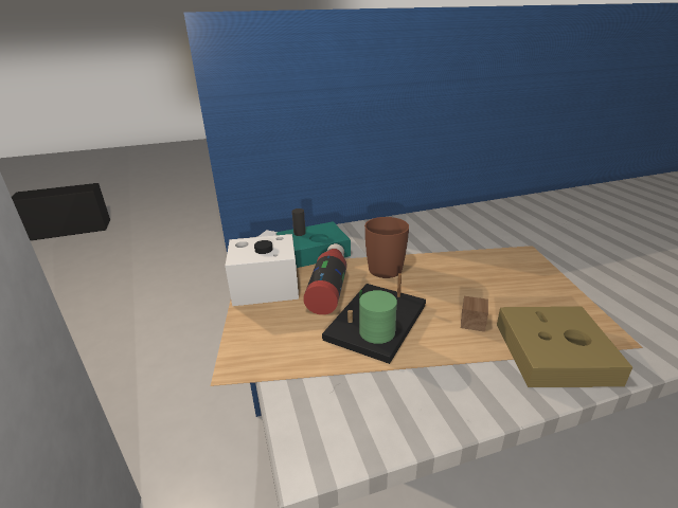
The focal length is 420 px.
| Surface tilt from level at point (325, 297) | 90 degrees |
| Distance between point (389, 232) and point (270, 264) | 9 in |
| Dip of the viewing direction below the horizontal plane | 29 degrees |
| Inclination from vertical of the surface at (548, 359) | 90 degrees |
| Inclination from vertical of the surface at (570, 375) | 0 degrees |
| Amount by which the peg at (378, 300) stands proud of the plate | 2 in |
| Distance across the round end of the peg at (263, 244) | 1 in |
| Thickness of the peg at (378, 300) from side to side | 2 in |
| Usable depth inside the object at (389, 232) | 3 in |
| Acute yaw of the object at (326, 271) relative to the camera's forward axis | 9 degrees |
